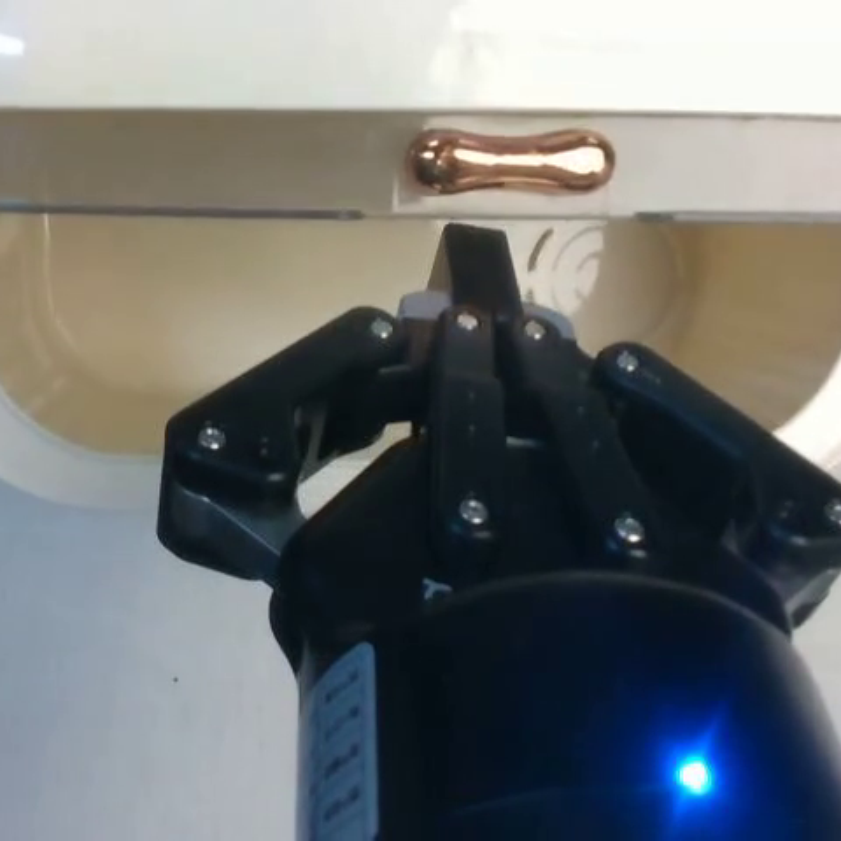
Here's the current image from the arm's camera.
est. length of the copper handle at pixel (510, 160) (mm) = 45
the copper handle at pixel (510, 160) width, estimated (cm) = 1.1
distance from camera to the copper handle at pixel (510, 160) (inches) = 9.0
